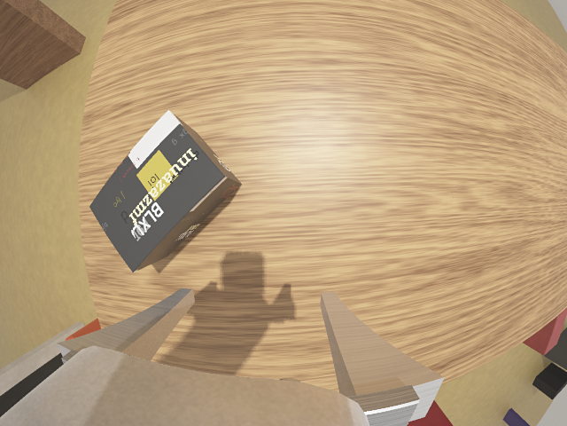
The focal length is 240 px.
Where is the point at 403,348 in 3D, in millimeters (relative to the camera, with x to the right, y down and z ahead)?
(144, 162, 225)

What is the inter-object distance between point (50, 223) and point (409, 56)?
1.62m

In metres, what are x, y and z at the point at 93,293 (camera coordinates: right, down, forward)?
(-0.245, 0.104, 0.222)

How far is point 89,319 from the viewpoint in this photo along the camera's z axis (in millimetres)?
888

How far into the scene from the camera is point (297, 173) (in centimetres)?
21.6

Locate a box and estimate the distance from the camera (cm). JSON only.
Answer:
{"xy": [161, 193], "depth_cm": 15.2}

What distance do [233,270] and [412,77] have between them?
28.8 centimetres

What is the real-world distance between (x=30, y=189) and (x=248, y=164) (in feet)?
5.53

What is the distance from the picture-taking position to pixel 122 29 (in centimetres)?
20.7

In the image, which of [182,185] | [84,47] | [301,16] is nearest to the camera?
[182,185]

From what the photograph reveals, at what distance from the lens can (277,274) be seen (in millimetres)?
220

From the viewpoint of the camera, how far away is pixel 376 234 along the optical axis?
0.22 metres

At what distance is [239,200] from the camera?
217 millimetres

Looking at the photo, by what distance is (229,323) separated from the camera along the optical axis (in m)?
0.22

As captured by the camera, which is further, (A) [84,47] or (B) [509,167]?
(A) [84,47]

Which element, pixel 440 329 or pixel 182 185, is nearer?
pixel 182 185

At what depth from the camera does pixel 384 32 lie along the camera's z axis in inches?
8.20

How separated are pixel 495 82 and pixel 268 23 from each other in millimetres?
334
